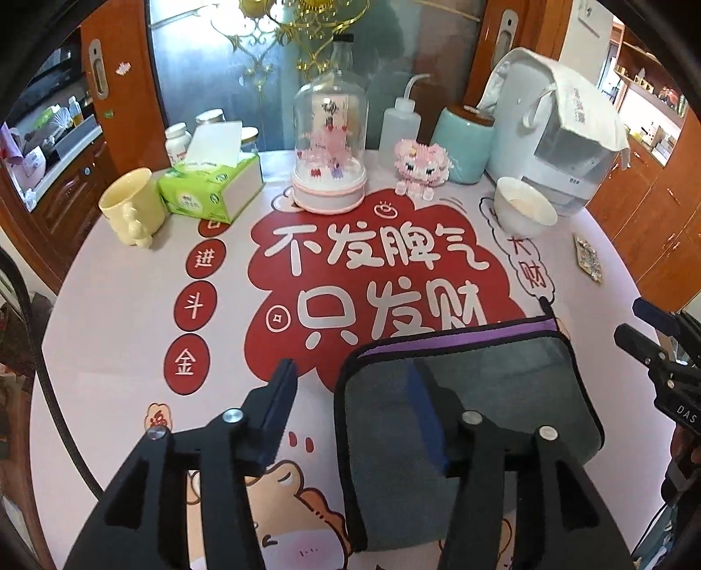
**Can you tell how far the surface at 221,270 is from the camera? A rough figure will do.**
It's about 292 mm away.

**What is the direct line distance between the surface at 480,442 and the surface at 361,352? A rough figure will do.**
The distance is about 187 mm.

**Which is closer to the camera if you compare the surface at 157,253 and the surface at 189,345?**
The surface at 189,345 is nearer the lens.

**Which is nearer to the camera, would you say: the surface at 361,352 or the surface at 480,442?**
Should be the surface at 480,442.

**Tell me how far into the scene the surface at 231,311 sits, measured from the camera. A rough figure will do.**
265 mm from the camera.

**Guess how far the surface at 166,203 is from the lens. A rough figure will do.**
Estimated at 326 mm.

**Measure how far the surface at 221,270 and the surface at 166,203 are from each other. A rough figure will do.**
It comes to 174 mm.

